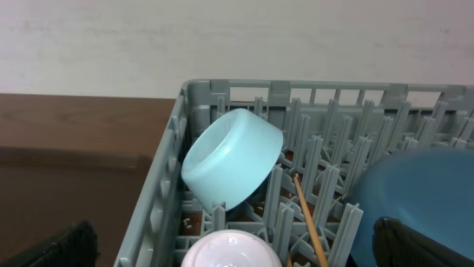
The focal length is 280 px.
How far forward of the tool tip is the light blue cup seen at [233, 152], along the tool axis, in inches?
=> 6.0 inches
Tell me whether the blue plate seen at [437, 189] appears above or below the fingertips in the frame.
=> above
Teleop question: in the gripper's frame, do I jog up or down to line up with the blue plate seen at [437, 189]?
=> down
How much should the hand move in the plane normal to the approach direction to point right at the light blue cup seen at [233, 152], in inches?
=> 0.2 inches right; 1.7 inches down
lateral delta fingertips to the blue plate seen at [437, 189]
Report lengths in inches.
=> 6.7 inches right
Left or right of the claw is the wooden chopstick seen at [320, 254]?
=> right
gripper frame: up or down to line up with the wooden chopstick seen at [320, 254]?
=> down
